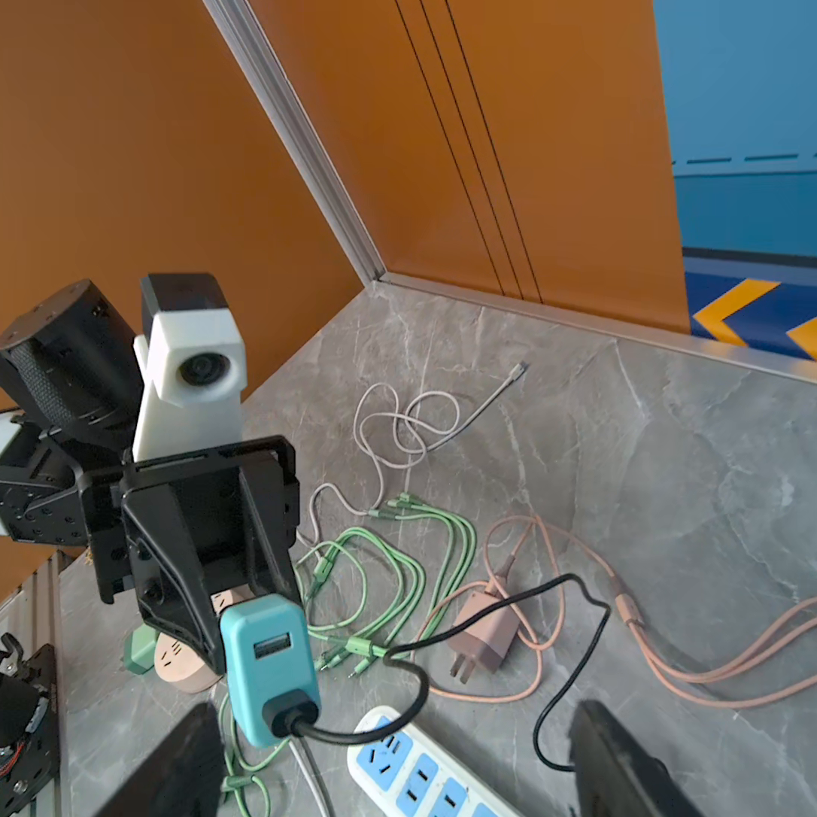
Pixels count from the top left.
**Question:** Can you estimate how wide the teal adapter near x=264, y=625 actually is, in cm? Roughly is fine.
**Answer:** Approximately 3 centimetres

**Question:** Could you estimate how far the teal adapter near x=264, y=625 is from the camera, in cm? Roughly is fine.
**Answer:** Approximately 17 centimetres

